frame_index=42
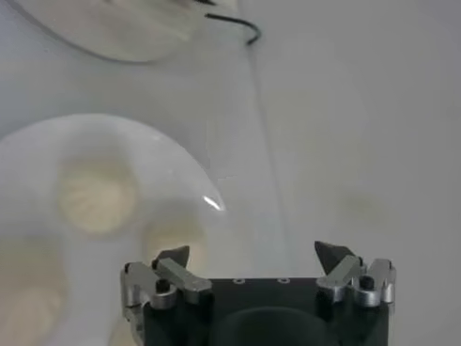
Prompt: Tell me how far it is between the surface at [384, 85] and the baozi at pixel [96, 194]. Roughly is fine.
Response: The distance is about 437 millimetres.

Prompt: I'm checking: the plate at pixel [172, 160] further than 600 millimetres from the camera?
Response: no

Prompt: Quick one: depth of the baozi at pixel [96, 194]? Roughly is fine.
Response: 339 millimetres, roughly.

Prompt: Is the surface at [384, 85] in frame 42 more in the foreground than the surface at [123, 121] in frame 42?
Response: no

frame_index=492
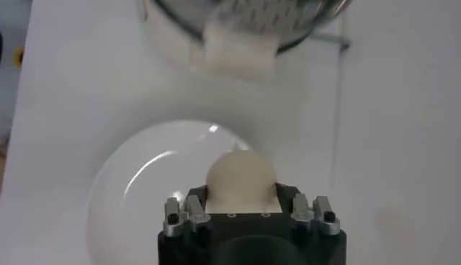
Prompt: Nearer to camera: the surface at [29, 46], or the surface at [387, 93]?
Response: It looks like the surface at [29, 46] is nearer.

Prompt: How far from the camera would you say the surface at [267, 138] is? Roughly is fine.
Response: It's roughly 484 millimetres from the lens.

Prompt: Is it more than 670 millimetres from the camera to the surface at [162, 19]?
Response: no

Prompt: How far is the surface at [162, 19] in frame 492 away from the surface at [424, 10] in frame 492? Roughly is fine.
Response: They're about 440 millimetres apart.

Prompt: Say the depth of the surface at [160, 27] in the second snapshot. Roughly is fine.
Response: 342 millimetres or so.

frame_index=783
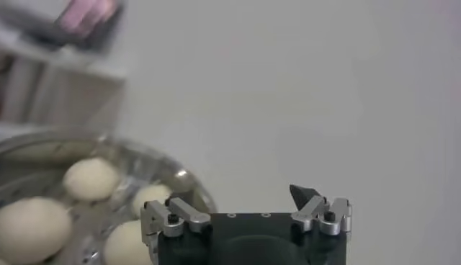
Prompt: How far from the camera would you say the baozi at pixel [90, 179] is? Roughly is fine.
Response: I'd estimate 369 millimetres.

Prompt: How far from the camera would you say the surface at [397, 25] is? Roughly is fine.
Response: 449 millimetres or so.

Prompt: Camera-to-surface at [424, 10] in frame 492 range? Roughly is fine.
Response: The camera is 407 millimetres from the surface at [424, 10] in frame 492.

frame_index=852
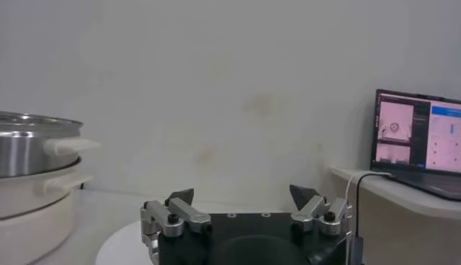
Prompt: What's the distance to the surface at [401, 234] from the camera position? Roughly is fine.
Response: The camera is 541 millimetres from the surface at [401, 234].

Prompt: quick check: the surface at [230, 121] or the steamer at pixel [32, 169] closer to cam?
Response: The steamer at pixel [32, 169], it seems.

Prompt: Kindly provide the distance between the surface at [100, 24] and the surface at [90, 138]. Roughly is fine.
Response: I'd say 351 millimetres.

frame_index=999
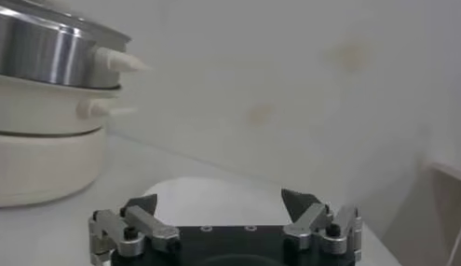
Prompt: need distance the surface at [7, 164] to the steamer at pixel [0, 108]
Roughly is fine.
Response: 61 millimetres or so.

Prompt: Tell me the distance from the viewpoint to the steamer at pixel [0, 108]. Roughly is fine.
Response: The camera is 286 millimetres from the steamer at pixel [0, 108].

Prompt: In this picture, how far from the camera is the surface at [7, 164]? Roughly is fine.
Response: Maybe 305 millimetres.

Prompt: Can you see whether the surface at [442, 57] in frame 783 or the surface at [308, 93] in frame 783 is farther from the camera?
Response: The surface at [308, 93] in frame 783 is farther.

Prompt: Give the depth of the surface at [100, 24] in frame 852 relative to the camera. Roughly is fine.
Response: It's 717 millimetres away.

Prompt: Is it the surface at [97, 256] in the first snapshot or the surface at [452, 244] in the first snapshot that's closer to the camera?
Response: The closer one is the surface at [97, 256] in the first snapshot.

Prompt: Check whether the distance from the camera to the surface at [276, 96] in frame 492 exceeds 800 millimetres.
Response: no

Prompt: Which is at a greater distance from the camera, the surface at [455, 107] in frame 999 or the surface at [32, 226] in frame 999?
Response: I'd go with the surface at [455, 107] in frame 999.

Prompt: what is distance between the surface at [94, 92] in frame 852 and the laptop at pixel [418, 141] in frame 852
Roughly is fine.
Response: Around 1018 millimetres, point to point.

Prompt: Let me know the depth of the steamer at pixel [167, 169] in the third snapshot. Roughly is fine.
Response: I'd estimate 444 millimetres.

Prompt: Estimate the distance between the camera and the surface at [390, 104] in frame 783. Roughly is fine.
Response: About 442 millimetres from the camera.

